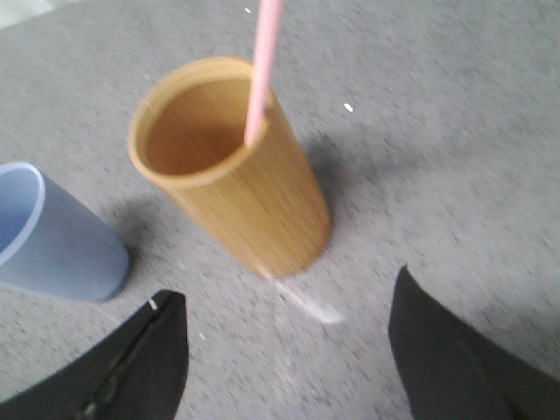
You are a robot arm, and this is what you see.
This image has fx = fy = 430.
**Question:** How far should you strafe to line up with the bamboo holder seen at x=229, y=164 (cm)? Leave out the unit. Use signs: + is right.
**Answer:** -2.6

**Question:** How far must I translate sideways so my jaws align with the chopstick (cm)? Leave out the unit. Count right as positive.
**Answer:** -0.9

**Question:** find the forward offset of the chopstick from the fingertips along the gripper's axis
In cm, please. Leave out the unit.
**Answer:** 9.3

**Question:** What is the vertical displacement of the bamboo holder from the gripper axis in the tool frame (cm)? Leave out the unit. Count up as positive.
**Answer:** +1.6

